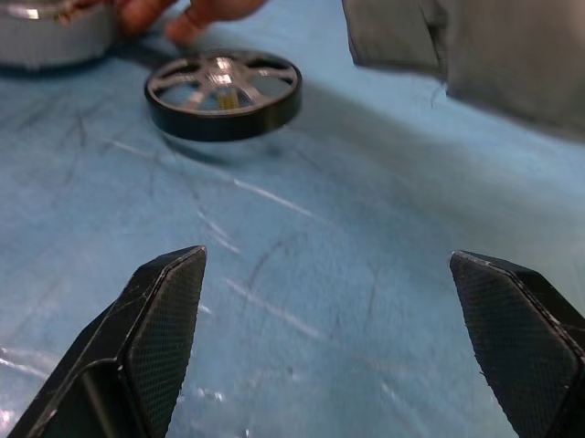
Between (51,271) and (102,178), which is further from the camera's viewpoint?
(102,178)

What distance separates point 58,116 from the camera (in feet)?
0.617

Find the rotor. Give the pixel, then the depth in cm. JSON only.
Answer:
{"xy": [223, 92], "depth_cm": 21.4}

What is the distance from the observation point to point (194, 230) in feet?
0.549

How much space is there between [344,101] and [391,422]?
0.213 m

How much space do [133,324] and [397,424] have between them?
118 mm

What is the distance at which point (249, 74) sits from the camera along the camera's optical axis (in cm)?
22.3

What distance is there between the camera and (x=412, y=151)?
10.02 inches

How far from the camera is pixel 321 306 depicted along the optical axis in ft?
0.532

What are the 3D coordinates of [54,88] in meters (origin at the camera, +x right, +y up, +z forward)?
(-0.133, 0.075, 0.201)

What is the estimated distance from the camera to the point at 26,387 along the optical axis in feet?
0.371

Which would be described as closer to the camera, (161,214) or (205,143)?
(161,214)

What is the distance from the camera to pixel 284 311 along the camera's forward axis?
0.511 feet

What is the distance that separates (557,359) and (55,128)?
8.56 inches

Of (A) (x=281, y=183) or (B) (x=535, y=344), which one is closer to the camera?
(B) (x=535, y=344)

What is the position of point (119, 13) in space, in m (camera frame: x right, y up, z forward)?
(-0.123, 0.150, 0.256)

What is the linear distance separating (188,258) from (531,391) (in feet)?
0.257

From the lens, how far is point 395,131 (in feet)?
0.865
